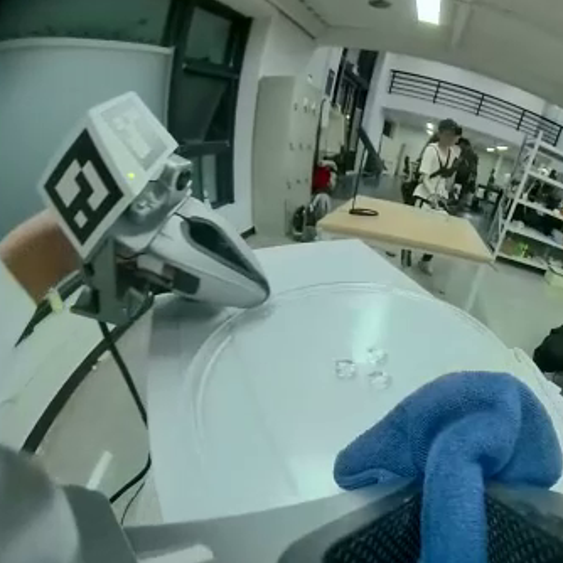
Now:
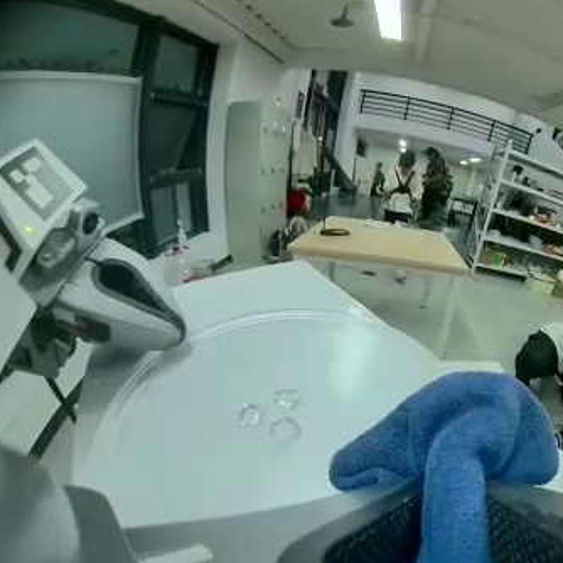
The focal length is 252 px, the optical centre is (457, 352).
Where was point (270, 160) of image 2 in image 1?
[298, 136]
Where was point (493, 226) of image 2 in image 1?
[517, 217]
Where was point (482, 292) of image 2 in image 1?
[502, 282]
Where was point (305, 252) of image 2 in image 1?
[334, 229]
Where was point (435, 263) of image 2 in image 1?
[460, 250]
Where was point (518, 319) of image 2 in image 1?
[535, 312]
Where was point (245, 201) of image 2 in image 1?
[271, 175]
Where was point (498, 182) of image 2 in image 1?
[525, 173]
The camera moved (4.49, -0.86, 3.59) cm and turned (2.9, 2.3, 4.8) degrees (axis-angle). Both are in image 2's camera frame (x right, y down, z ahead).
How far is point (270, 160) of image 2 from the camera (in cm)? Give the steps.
Same point in image 1: (298, 136)
Lens distortion: too large to triangulate
Depth ≈ 199.5 cm
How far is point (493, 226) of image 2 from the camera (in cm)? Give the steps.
Same point in image 1: (517, 217)
Lens distortion: too large to triangulate
Depth ≈ 369.5 cm
